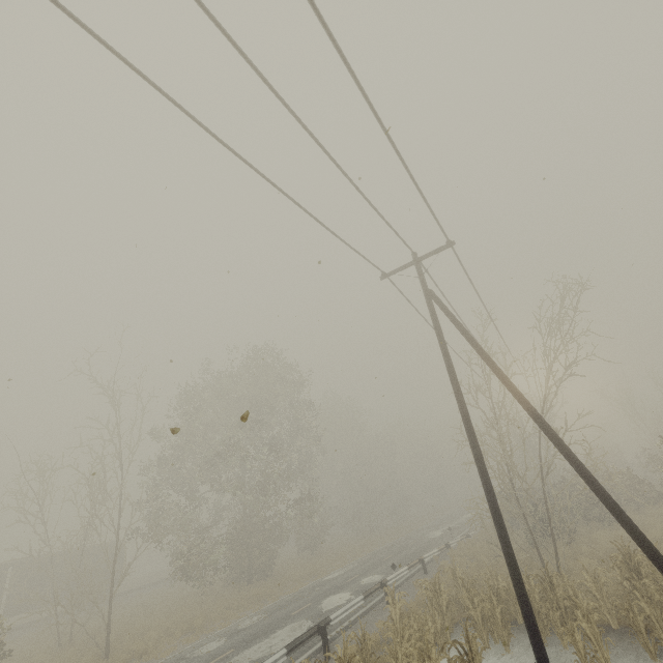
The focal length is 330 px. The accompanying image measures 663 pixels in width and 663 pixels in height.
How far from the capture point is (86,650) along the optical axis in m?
17.9

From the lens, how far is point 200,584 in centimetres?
2244

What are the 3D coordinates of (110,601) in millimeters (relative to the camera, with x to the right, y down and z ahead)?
(-11353, 13852, 17016)

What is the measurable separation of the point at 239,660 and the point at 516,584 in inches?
411

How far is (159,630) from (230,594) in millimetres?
7821

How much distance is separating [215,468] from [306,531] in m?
15.3

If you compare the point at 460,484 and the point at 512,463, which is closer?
the point at 512,463

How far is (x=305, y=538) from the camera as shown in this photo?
33.8 meters

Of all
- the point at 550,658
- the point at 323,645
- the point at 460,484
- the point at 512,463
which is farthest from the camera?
the point at 460,484

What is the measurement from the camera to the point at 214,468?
25.7 meters

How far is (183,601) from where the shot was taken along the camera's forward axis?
25.1 meters

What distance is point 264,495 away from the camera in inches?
1002

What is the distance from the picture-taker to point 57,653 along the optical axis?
19.2 meters

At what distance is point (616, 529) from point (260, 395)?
25536mm

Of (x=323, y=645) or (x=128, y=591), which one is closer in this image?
(x=323, y=645)

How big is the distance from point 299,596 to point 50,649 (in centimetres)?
1499

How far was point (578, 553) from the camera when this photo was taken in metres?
16.0

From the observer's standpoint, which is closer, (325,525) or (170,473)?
(170,473)

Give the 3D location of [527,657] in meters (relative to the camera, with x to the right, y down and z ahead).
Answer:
(5.58, 9.26, 9.42)

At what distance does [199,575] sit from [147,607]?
25.1ft

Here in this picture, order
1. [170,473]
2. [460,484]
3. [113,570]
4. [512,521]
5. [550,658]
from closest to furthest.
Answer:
[550,658] → [113,570] → [512,521] → [170,473] → [460,484]
